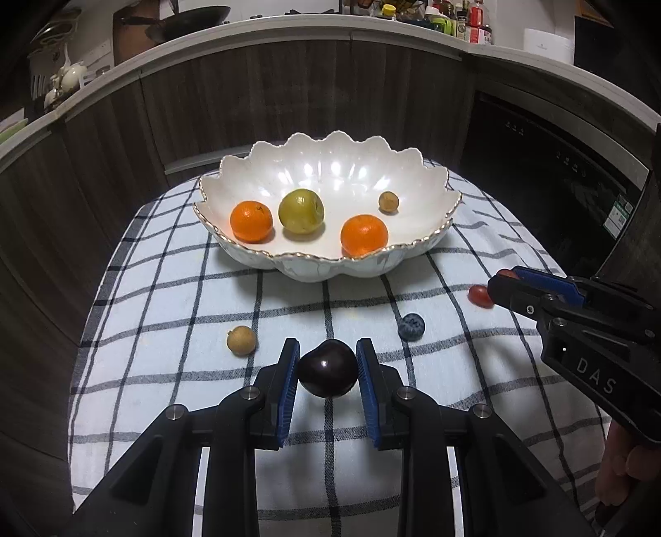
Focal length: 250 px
From where the picture was taken, point (374, 256) is about 16.7cm away.
From where the picture was taken, point (386, 154) is about 32.6cm away.
From where the picture was taken, point (197, 209) is about 20.1cm away.
From where the picture was taken, point (156, 403) is about 15.0cm away.
